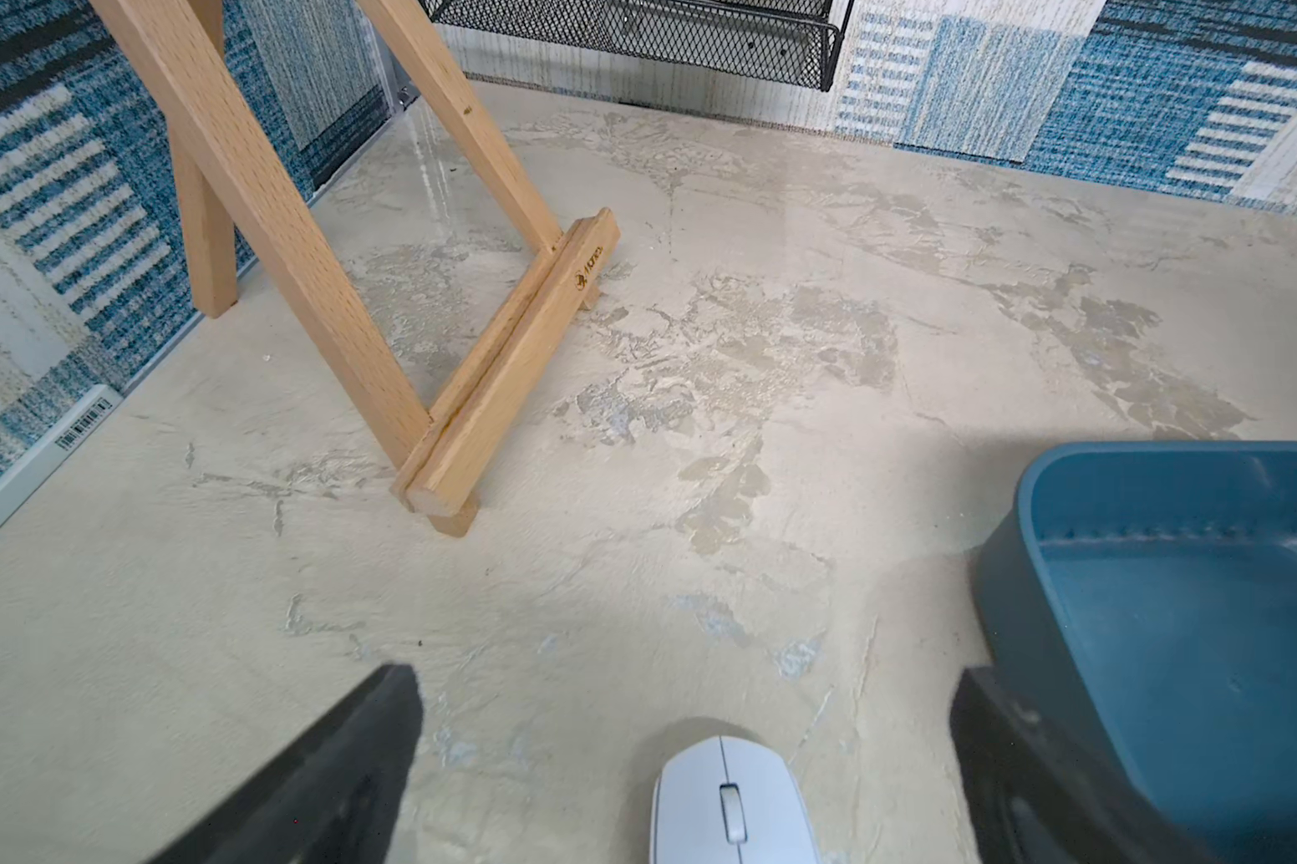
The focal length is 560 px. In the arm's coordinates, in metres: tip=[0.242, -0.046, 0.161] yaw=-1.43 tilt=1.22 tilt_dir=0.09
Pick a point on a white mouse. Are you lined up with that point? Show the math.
White mouse: pixel (728, 815)
Spot straight below the gripper: (650, 807)
Offset right in the image ≈ 0.025 m
Offset up in the image ≈ -0.003 m
Image right, in the arm's axes = (cos(yaw), sin(yaw)) = (cos(-1.43), sin(-1.43)) = (0.140, -0.990)
Image up, in the arm's axes = (-sin(yaw), cos(yaw)) = (0.990, 0.140)
Move = offset right · image right + offset up · image up = 0.025 · (0.140, -0.990) + (-0.003) · (0.990, 0.140) = (0.001, -0.025) m
Goal = tip + move = (0.242, -0.046) + (0.001, -0.025) = (0.243, -0.071) m
Length of the move = √(0.001² + (-0.025)²) = 0.025 m
Lined up (within 0.02 m)? 0.025 ≥ 0.02, so no
